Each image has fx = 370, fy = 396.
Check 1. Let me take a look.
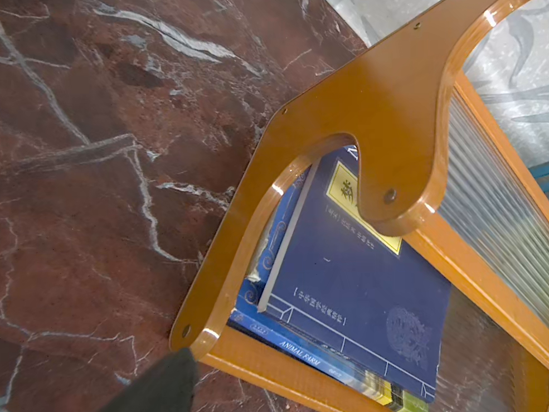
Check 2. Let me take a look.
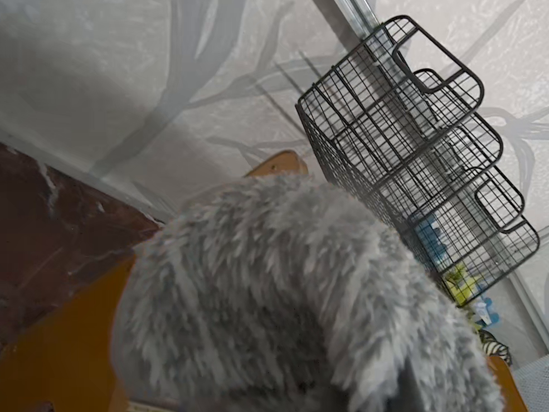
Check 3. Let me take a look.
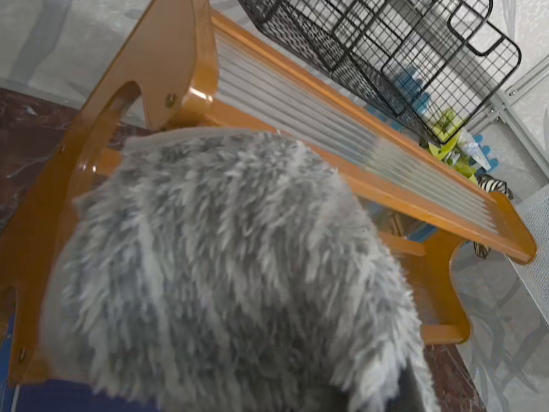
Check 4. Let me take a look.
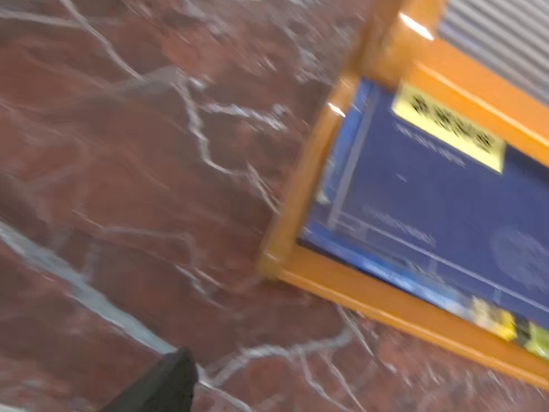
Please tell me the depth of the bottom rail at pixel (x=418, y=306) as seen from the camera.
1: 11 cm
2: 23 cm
2
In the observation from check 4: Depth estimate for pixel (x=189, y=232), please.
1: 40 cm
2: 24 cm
2
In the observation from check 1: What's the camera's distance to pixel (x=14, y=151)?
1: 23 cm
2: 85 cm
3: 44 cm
1
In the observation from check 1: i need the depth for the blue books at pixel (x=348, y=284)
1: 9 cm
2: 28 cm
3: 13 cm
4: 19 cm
2
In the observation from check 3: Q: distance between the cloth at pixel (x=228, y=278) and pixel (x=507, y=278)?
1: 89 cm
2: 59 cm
1
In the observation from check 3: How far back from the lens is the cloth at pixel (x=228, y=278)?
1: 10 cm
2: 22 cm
1
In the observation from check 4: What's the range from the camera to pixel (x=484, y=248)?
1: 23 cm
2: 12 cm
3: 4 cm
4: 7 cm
1
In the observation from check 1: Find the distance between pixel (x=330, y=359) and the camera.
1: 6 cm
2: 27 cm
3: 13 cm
2
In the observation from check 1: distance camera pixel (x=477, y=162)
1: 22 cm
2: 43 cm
1
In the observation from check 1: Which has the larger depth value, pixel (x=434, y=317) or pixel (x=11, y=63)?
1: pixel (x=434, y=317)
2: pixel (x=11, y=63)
1
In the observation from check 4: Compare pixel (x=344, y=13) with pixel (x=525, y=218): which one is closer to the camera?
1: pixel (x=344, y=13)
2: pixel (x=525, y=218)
2
